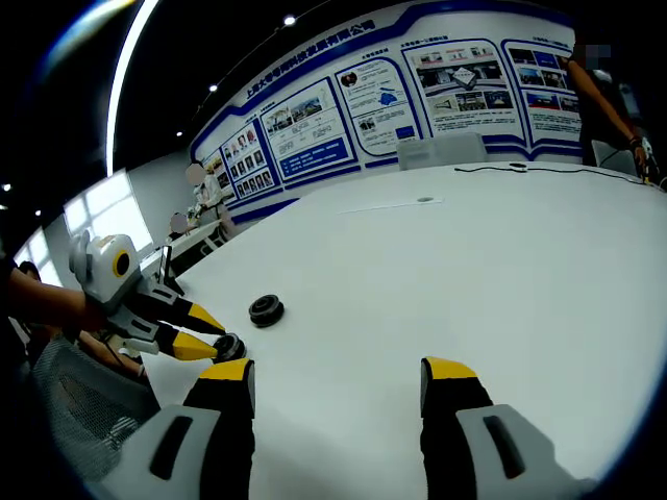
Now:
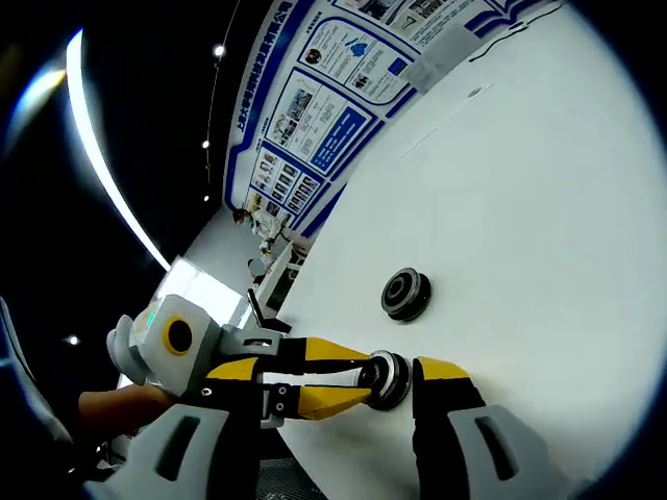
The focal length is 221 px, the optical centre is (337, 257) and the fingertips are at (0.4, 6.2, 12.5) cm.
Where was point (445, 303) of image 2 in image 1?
[286, 325]
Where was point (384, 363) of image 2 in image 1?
[231, 340]
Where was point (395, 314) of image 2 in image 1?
[253, 317]
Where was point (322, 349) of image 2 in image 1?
[200, 313]
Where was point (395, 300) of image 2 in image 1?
[257, 309]
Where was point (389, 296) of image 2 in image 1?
[255, 305]
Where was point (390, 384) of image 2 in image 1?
[230, 352]
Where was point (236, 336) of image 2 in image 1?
[149, 284]
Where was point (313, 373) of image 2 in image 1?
[188, 328]
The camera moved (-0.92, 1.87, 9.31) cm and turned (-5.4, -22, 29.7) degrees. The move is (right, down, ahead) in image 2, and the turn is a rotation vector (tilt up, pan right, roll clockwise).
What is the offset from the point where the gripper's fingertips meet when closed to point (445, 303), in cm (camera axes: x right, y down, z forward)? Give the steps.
Match in image 1: (286, 325)
Lens distortion: too large to triangulate
Depth ≈ 14.3 cm
Right of the camera ≈ 7.7 cm
Down from the camera ≈ 3.3 cm
From the fingertips = (right, down, depth) - fingertips = (7.7, 3.3, 14.3) - (0.4, 6.2, 12.5) = (7.3, -2.9, 1.8) cm
Between the fingers? no
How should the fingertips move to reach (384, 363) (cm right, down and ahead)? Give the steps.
Match in image 1: (231, 340)
Lens distortion: too large to triangulate
Depth ≈ 13.4 cm
Right of the camera ≈ 3.1 cm
Down from the camera ≈ 7.1 cm
From the fingertips = (right, down, depth) - fingertips = (3.1, 7.1, 13.4) - (0.4, 6.2, 12.5) = (2.7, 0.9, 0.9) cm
Between the fingers? maybe
